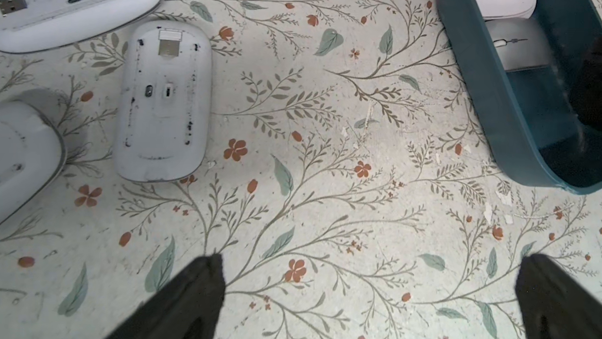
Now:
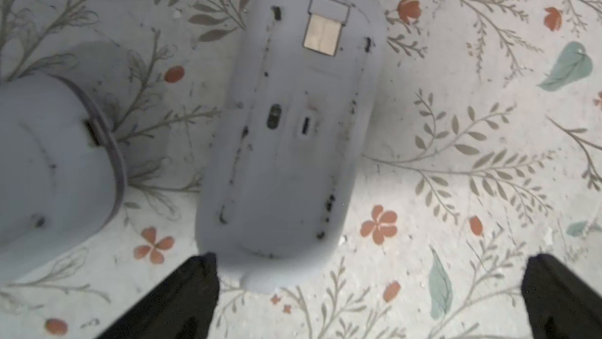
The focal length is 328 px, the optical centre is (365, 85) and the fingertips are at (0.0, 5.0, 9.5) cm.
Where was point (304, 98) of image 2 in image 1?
[164, 78]
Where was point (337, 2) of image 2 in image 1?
[174, 31]
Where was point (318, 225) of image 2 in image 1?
[184, 138]
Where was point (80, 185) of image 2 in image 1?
[40, 145]
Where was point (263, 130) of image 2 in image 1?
[143, 98]
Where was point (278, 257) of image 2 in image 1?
[164, 158]
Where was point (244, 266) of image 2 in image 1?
[145, 166]
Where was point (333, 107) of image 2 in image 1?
[182, 80]
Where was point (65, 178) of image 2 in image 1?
[31, 142]
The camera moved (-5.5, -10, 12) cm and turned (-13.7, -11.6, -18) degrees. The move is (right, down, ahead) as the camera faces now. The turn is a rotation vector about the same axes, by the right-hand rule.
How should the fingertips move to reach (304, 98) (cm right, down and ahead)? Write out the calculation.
Match in image 1: (164, 78)
Lens distortion: small
Corrected for the turn = (164, 78) rotated by (13.7, 11.6, 18) degrees = (261, -47)
Shift in y = -47 - 98 = -145 px
Pixels from centre = -47 - 85 = -132 px
Depth = (focal length × move down - pixels from centre × move ahead) / shift = (328 × (-10) - (-132) × 12) / (-145) = (-3280 - (-1584)) / (-145) = -1696 / (-145) = 11.7 cm
Right of the camera = (x - centre x) × depth / focal length = (304 - 365) × 11.7 / 328 = -2.2 cm
Down from the camera = (y - centre y) × depth / focal length = (98 - 85) × 11.7 / 328 = 0.5 cm
Offset = (right, down, depth) - fingertips = (-2.2, 0.5, 11.7) - (0.0, 5.0, 9.5) = (-2.2, -4.5, 2.2) cm
Would the fingertips close on that exact spot? no
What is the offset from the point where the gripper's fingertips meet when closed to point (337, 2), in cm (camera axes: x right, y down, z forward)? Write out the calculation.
Match in image 1: (174, 31)
Lens distortion: small
Corrected for the turn = (174, 31) rotated by (13.7, 11.6, 18) degrees = (279, -93)
Shift in y = -93 - 2 = -95 px
Pixels from centre = -93 - 85 = -178 px
Depth = (focal length × move down - pixels from centre × move ahead) / shift = (328 × (-10) - (-178) × 12) / (-95) = (-3280 - (-2136)) / (-95) = -1144 / (-95) = 12.0 cm
Right of the camera ≈ -1.0 cm
Down from the camera ≈ -2.8 cm
Offset = (right, down, depth) - fingertips = (-1.0, -2.8, 12.0) - (0.0, 5.0, 9.5) = (-1.0, -7.8, 2.5) cm
Would the fingertips close on that exact spot? no
